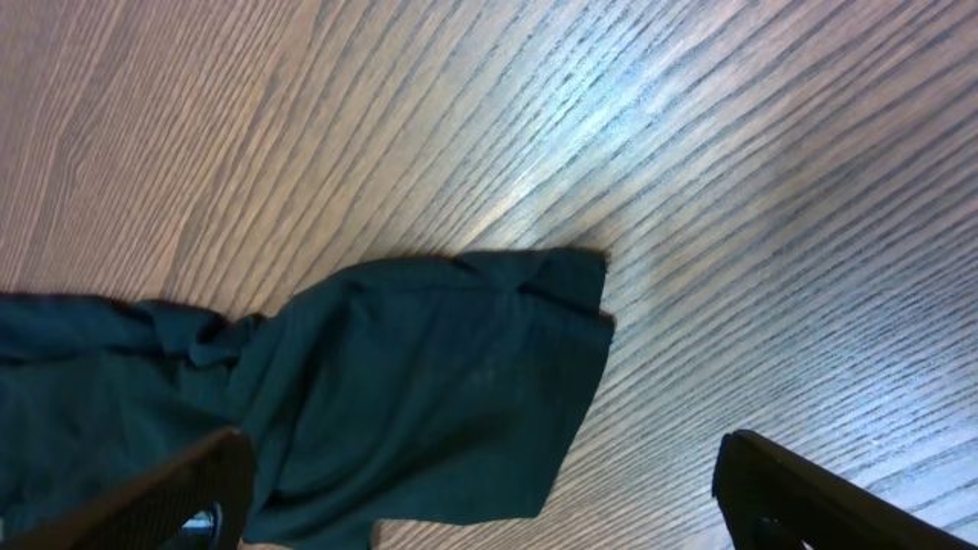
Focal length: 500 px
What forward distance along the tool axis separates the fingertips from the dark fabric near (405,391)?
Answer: 4.7 inches
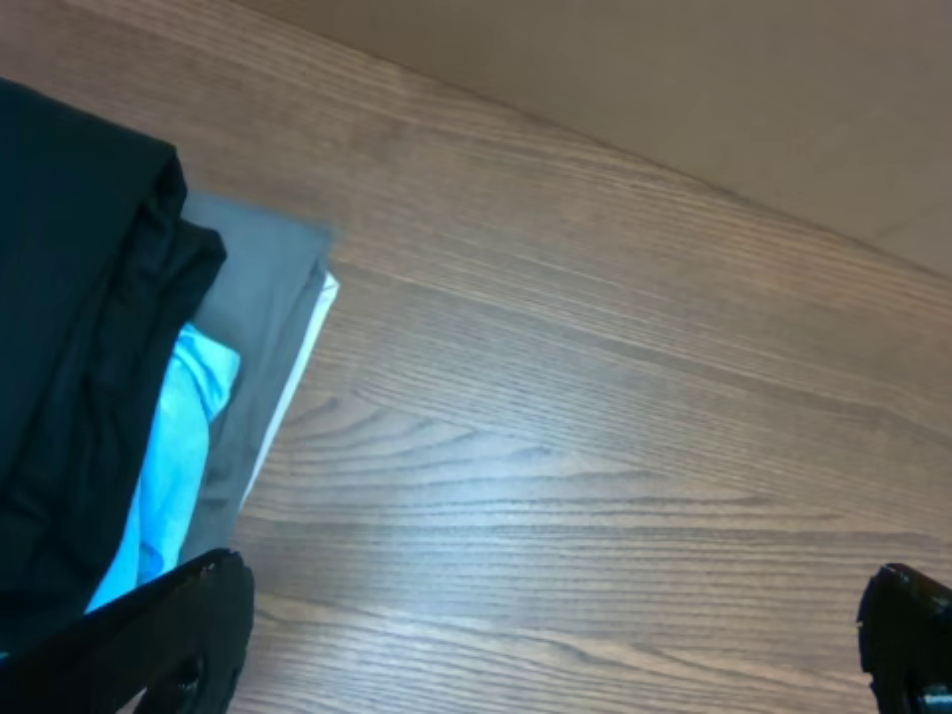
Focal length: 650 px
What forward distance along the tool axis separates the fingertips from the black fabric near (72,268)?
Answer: 6.1 inches
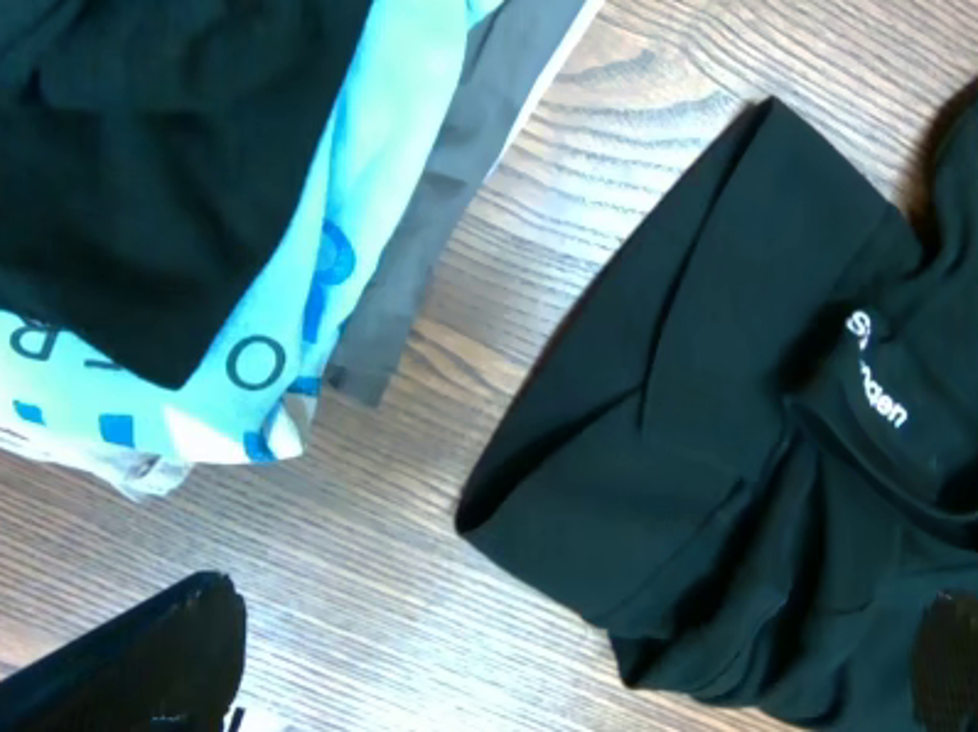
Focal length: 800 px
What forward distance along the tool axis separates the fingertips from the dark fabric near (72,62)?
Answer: 3.8 inches
